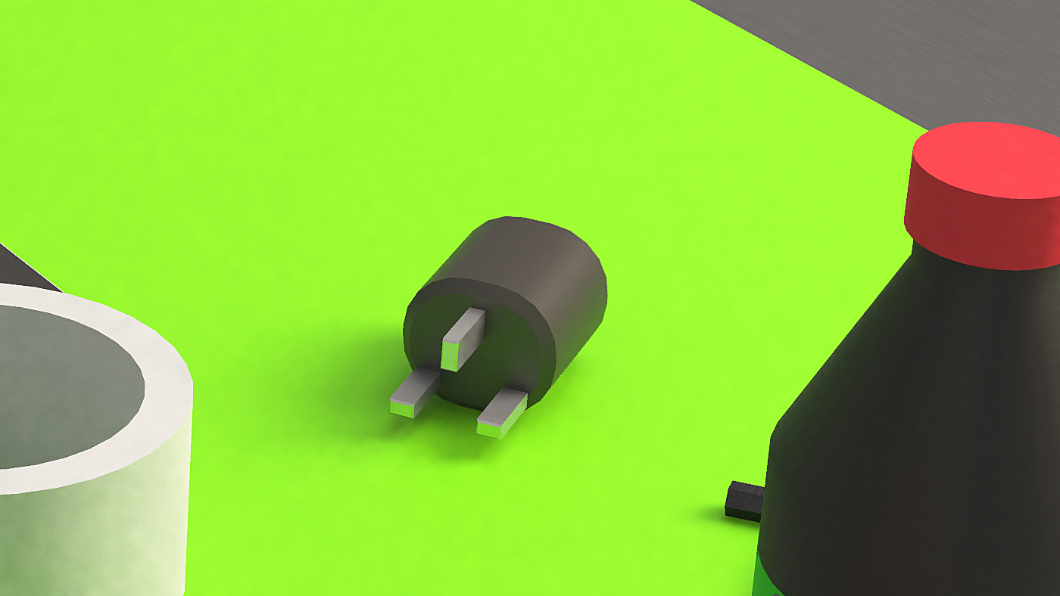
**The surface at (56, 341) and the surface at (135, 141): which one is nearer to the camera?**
surface at (56, 341)

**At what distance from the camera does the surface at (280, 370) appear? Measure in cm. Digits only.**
101.6

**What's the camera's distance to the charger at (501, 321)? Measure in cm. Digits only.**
99.0

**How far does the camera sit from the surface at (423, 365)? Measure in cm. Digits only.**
100.3

